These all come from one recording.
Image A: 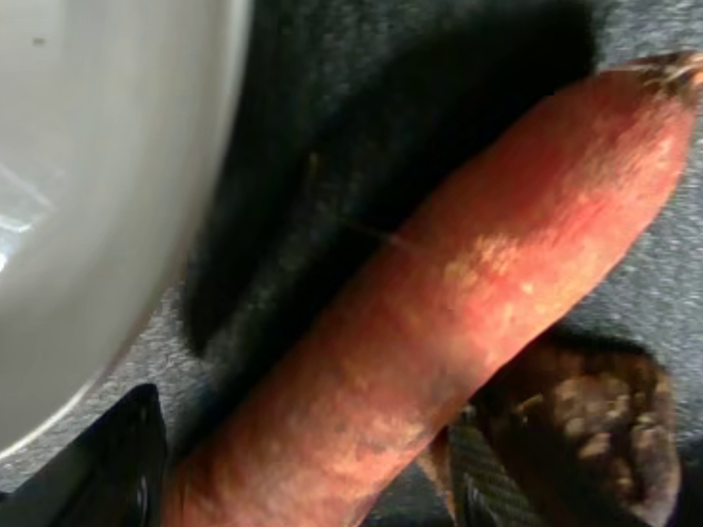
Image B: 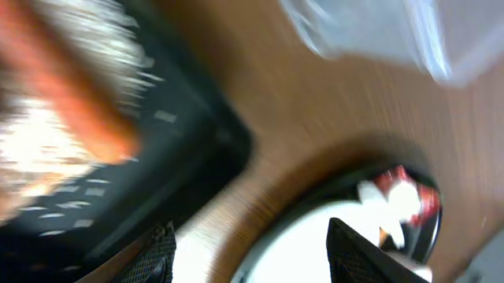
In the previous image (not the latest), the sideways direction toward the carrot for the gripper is right.
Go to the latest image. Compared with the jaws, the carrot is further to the left in the image.
